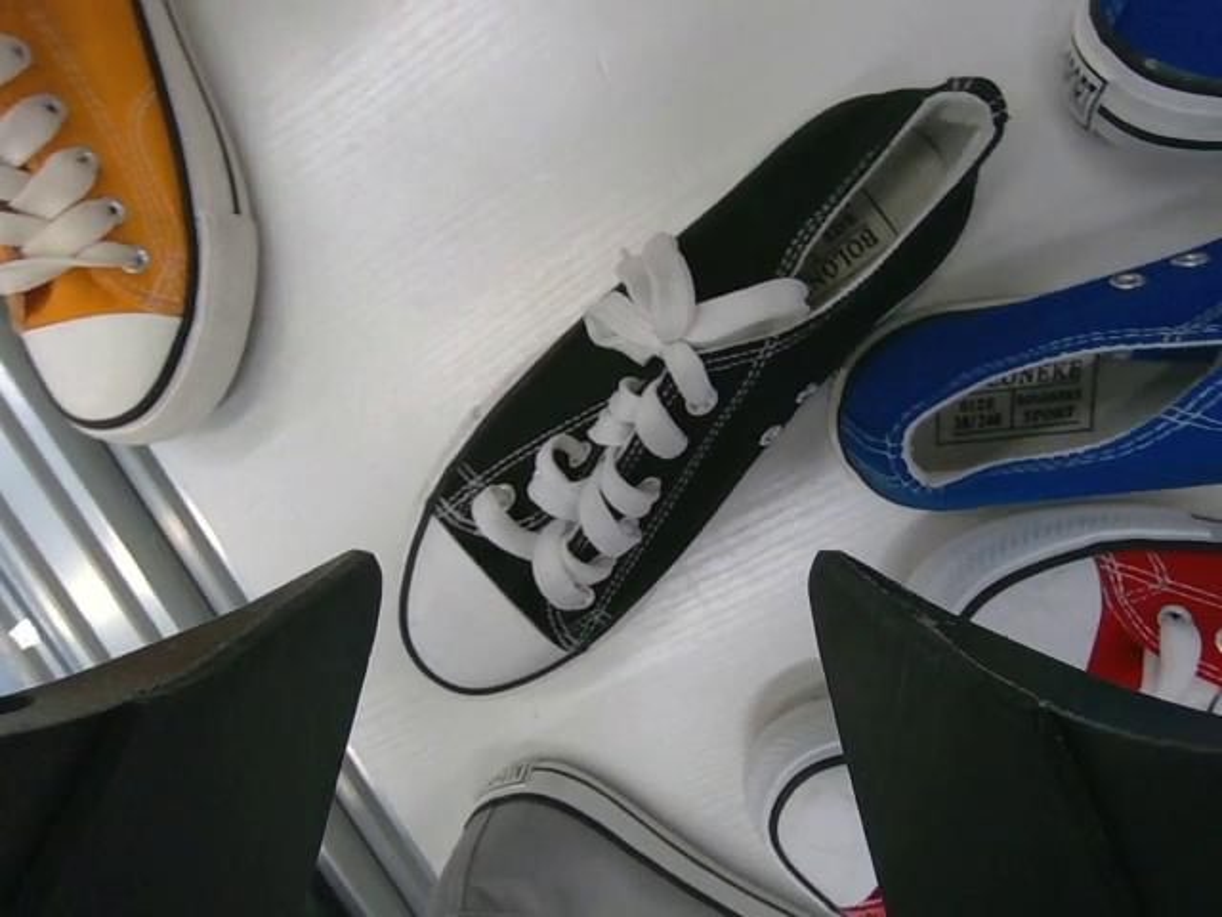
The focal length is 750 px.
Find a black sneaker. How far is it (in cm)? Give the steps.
Location: (569, 495)
Edges: (412, 653), (971, 79)
Apparent span = √((971 − 412)² + (653 − 79)²) = 801 px
Physical span ≈ 24.1 cm
Depth = focal length × physical span ÷ apparent span = 750 × 24.1 ÷ 801 = 22.6 cm
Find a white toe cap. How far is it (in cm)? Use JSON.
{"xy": [472, 640], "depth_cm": 26.1}
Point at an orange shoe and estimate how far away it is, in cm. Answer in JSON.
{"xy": [128, 247], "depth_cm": 25.4}
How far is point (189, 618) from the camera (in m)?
0.332
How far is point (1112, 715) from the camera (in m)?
0.071
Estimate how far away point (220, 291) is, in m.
0.271
